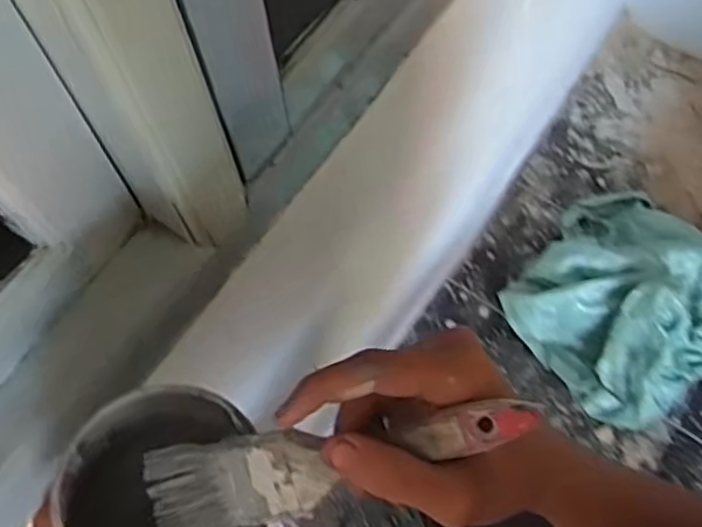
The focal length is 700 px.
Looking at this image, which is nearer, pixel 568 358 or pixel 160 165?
pixel 160 165

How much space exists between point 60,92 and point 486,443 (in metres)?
0.259

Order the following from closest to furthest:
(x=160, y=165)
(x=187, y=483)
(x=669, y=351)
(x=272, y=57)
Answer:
(x=187, y=483)
(x=160, y=165)
(x=272, y=57)
(x=669, y=351)

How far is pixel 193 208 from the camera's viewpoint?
1.447ft

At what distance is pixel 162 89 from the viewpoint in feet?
1.135

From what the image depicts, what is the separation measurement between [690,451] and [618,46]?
3.528 feet

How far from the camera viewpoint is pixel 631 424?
1.448 meters

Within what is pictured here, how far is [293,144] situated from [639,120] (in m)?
1.507

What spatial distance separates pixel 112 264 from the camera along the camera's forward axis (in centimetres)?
48.8

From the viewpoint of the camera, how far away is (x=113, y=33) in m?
0.295

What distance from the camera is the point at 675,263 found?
4.520 ft

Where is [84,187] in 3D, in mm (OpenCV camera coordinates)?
(-154, -44, 416)

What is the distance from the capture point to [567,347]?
4.879 feet

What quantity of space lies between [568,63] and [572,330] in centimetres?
73.0

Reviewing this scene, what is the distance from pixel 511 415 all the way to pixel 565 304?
4.084 ft

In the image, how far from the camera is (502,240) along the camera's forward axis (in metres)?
1.657

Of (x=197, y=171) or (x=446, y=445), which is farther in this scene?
(x=197, y=171)

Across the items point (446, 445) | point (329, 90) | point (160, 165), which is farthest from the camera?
point (329, 90)

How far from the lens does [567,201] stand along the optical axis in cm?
168.9

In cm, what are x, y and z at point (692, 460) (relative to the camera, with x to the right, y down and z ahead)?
(72.0, 41.7, 146.7)

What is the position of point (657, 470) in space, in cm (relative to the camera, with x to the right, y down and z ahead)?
(63.6, 42.9, 144.6)

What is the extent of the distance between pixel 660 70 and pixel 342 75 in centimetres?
158.0

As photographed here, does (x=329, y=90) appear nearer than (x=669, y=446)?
Yes
